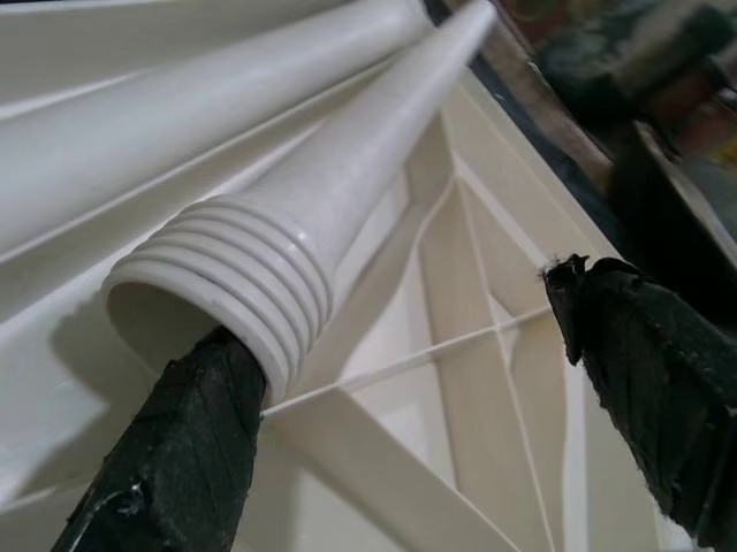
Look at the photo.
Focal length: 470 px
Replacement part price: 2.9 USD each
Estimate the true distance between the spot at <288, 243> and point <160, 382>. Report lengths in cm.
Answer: 3 cm
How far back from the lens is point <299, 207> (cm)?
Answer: 10 cm
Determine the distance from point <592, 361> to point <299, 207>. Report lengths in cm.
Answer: 7 cm
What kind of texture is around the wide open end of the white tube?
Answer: Raised parallel rings
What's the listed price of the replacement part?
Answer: 2.9 USD each
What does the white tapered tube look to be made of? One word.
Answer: Plastic
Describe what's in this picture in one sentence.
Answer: Two black-wrapped gripper fingers are over a white ribbed panel, with one finger tip at the open end of a tapered white tube and another white tube beside it.
